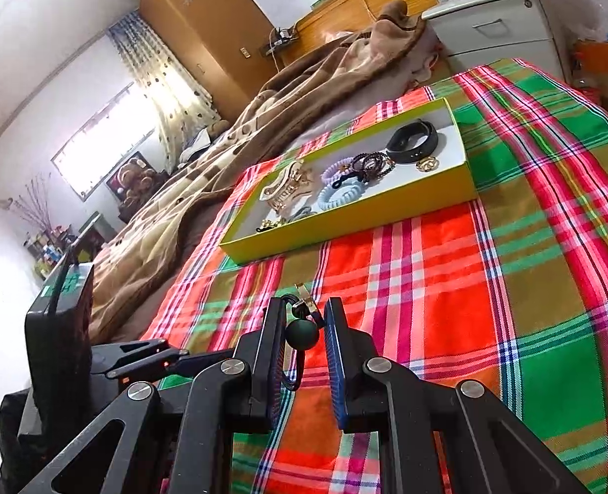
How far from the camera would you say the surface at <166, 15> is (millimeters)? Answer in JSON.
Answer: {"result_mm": 1678}
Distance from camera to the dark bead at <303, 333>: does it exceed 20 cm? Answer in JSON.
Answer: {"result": false}
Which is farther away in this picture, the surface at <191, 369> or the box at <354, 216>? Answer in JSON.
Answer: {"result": "box at <354, 216>"}
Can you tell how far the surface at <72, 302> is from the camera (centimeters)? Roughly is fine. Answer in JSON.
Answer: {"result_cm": 11}
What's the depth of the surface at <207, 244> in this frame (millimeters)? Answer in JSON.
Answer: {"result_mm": 470}
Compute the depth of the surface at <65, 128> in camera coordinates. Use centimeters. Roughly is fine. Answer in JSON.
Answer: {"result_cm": 199}
